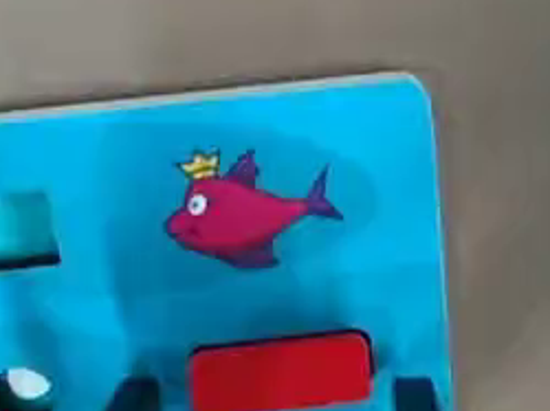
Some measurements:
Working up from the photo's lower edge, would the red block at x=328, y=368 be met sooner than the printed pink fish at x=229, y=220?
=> Yes.
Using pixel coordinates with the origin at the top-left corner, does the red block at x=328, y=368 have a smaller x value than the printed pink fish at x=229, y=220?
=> No.
